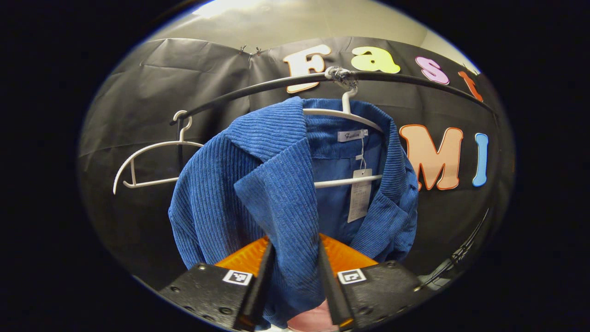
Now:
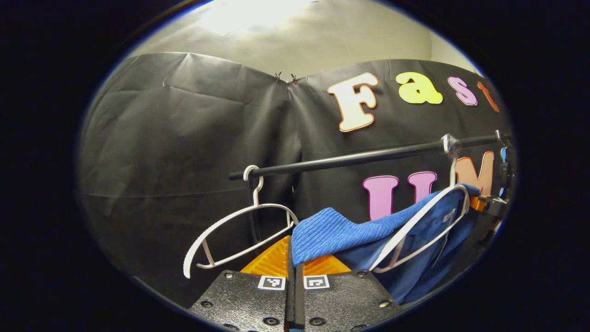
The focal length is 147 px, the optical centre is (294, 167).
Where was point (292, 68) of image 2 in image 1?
[262, 44]
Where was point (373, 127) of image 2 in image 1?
[317, 88]
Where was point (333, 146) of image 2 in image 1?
hidden
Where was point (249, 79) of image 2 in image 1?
[212, 52]
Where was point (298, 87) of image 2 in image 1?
[260, 58]
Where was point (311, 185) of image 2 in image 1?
hidden
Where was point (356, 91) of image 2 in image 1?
[308, 59]
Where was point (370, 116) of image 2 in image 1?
hidden
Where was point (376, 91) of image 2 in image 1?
[327, 60]
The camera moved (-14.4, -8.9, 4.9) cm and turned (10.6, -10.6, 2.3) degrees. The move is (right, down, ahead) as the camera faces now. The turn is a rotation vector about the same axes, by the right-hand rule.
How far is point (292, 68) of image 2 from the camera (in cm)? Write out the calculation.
In image 1: (262, 44)
Lens distortion: too large to triangulate
Depth ≈ 89.2 cm
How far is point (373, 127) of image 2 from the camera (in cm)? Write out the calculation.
In image 1: (317, 88)
Lens distortion: too large to triangulate
Depth ≈ 54.8 cm
